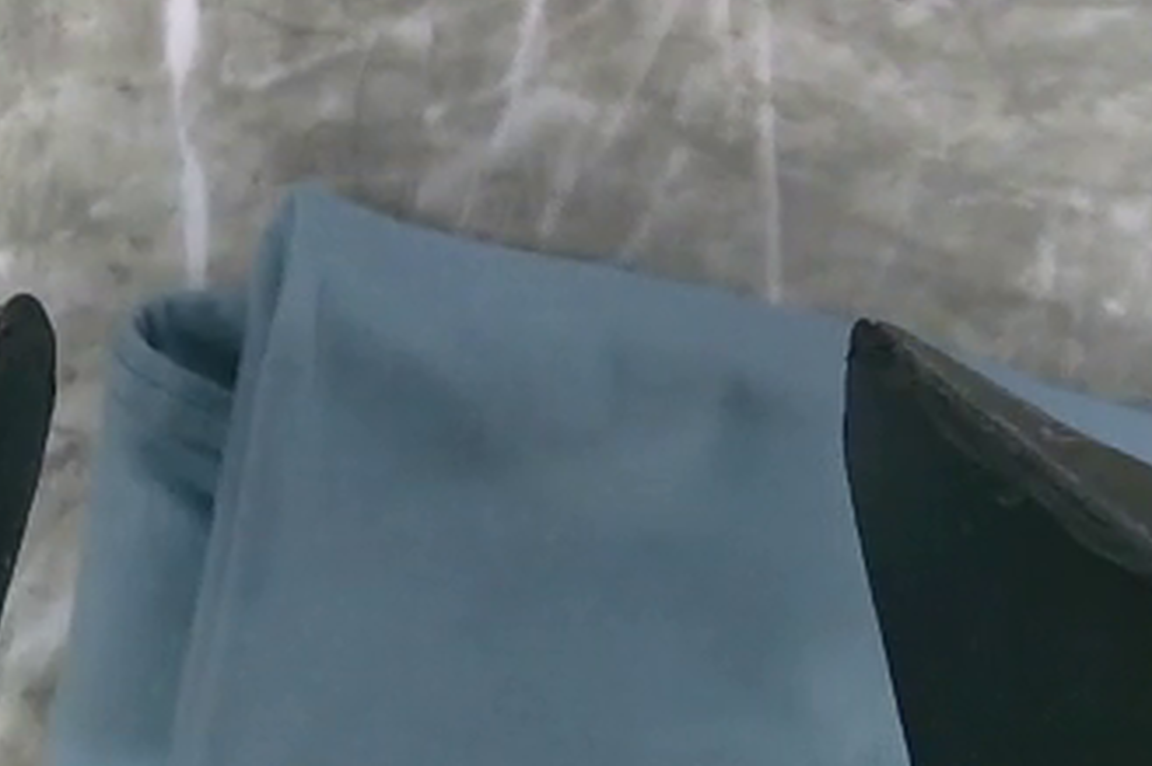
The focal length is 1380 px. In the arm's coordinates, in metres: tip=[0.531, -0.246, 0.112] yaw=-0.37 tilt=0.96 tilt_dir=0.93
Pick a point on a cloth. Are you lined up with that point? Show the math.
Cloth: pixel (477, 701)
Where the gripper would land if lowered vertically: (340, 317)
Error right in the image ≈ 0.022 m
Error up in the image ≈ -0.057 m
Image right, in the arm's axes = (cos(yaw), sin(yaw)) = (cos(-0.37), sin(-0.37)) = (0.932, -0.362)
Image up, in the arm's axes = (-sin(yaw), cos(yaw)) = (0.362, 0.932)
Move = error right × image right + error up × image up = 0.022 × (0.932, -0.362) + (-0.057) × (0.362, 0.932) = (0.000, -0.061) m
New position = tip + move = (0.531, -0.246) + (0.000, -0.061) = (0.531, -0.307) m
Distance to move = √(0.000² + (-0.061)²) = 0.061 m
Lined up (within 0.02 m)? 0.061 ≥ 0.02, so no
